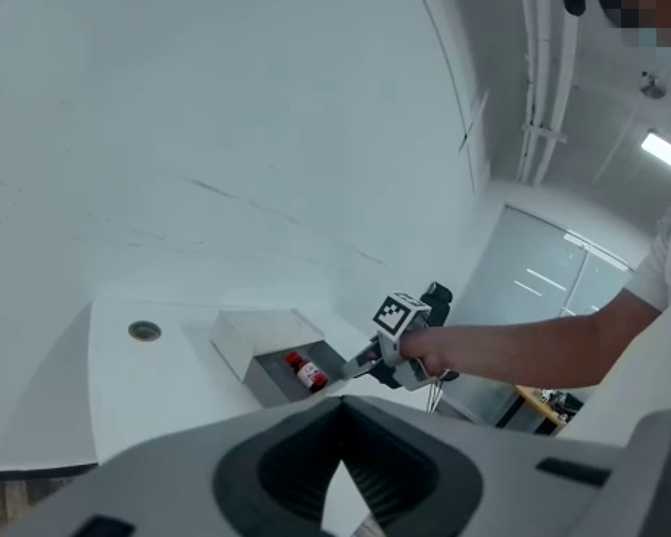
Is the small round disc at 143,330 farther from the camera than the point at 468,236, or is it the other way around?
I'd go with the point at 468,236.
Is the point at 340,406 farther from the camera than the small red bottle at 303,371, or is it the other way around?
I'd go with the small red bottle at 303,371.
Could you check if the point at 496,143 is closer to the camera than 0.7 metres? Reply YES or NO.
NO
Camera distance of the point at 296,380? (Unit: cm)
The depth is 44 centimetres.
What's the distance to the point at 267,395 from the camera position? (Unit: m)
It's about 0.33 metres away.
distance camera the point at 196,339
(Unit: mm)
It's 413 millimetres away.
